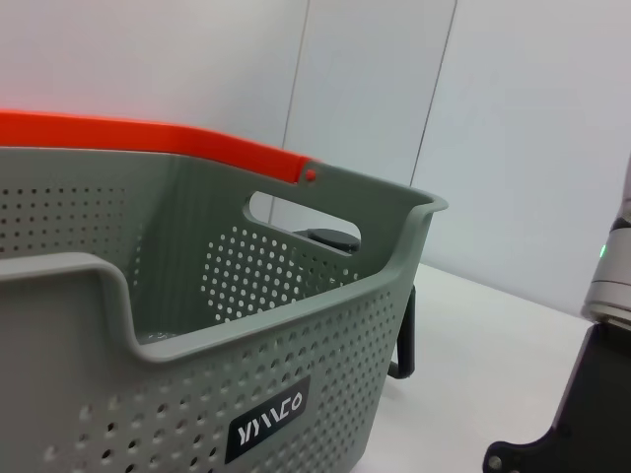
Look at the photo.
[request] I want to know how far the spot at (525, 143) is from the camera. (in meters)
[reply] 0.884
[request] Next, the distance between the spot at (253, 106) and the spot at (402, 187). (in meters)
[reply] 0.235
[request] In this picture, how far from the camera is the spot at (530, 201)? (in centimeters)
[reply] 89.2
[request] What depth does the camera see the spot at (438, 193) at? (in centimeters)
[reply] 96.5
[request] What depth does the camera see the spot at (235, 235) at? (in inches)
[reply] 20.0
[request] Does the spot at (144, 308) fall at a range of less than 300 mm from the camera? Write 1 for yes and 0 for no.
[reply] 0
